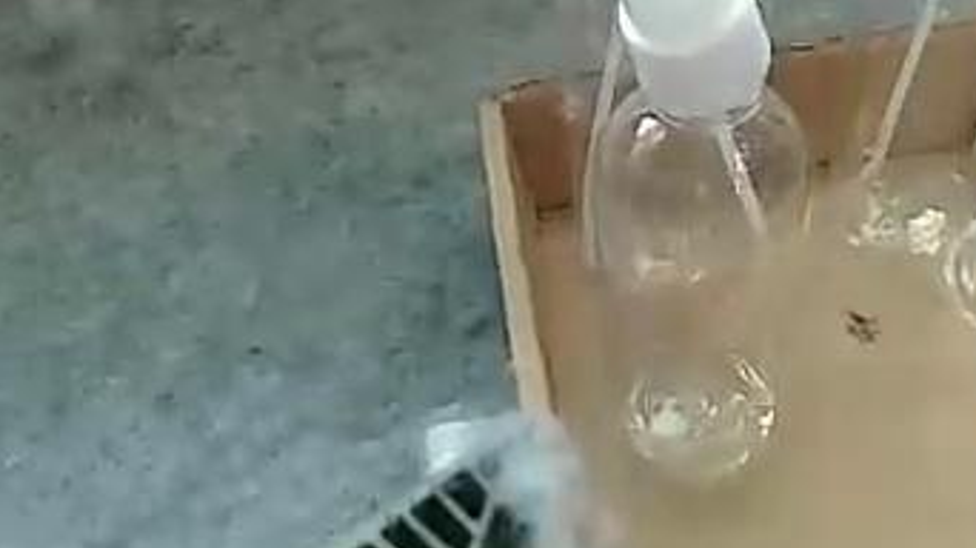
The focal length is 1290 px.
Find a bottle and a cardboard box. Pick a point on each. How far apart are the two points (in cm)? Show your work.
Bottle: pixel (700, 186), depth ≈ 23.0 cm
Cardboard box: pixel (940, 466), depth ≈ 28.6 cm
Difference across the image ≈ 8.2 cm
Depth difference = 28.6 - 23.0 = 5.6 cm
Total distance = √(difference across the image² + depth difference²) = √(8.2² + 5.6²) = 9.9 cm
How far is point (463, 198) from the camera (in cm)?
35.2
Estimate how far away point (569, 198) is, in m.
0.34
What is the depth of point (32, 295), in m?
0.34
